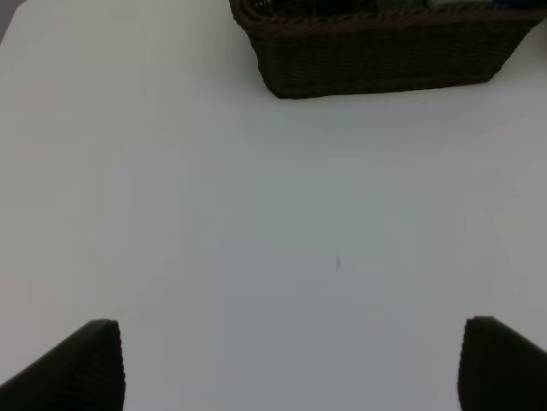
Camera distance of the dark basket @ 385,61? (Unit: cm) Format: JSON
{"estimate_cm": 48.3}
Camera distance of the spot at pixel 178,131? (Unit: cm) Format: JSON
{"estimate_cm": 50.1}
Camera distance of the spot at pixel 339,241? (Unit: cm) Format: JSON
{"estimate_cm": 43.3}
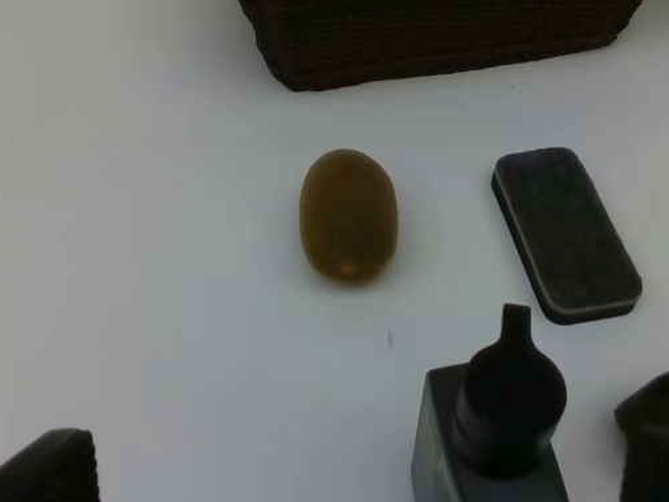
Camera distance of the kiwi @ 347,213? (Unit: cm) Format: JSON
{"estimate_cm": 42.6}
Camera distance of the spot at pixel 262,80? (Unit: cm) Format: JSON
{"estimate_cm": 53.4}
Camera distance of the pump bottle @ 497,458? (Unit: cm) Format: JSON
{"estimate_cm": 26.7}
